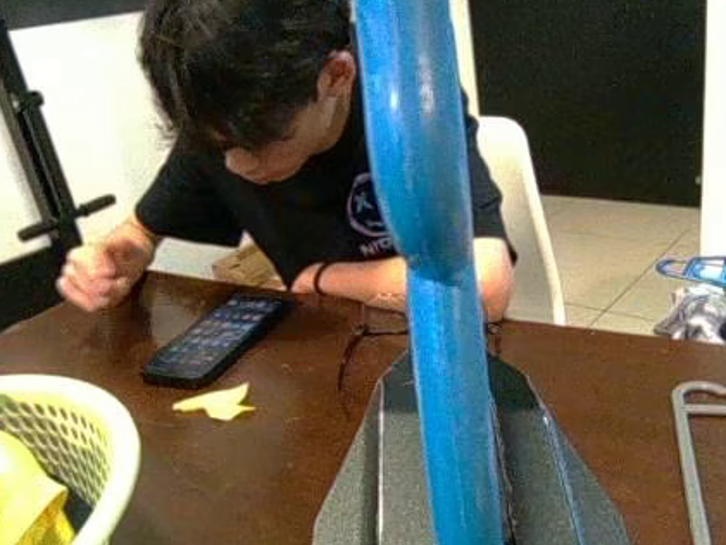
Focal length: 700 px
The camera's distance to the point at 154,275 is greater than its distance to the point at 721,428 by 477 millimeters.
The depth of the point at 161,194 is 926 millimeters.
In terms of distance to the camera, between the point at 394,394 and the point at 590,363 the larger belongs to the point at 590,363.
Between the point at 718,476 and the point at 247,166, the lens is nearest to the point at 718,476.
